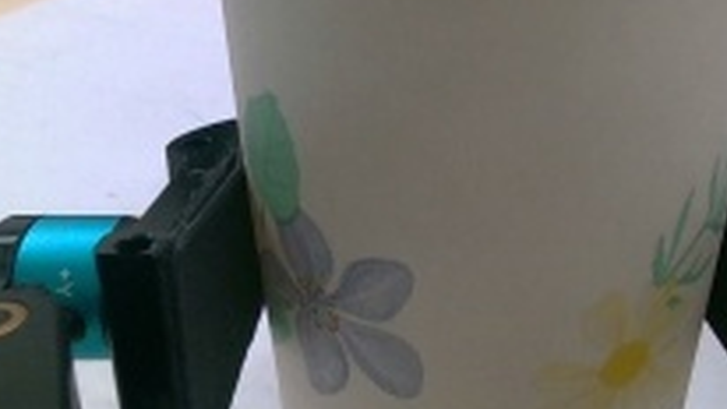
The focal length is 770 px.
Judging from the image, how far is point x=584, y=51 from point x=68, y=283, in inches? No need to be exact.

Approx. 2 inches.

please estimate depth for point x=446, y=96
(Unit: inches) No need to be exact.

Approx. 3 inches.

What's the camera's distance to point x=351, y=125, in inches? No need to be exact.

Approx. 3 inches.

Checking: how far is point x=234, y=283 from my camera right now, in inches? No need to be exact.

Approx. 3 inches.

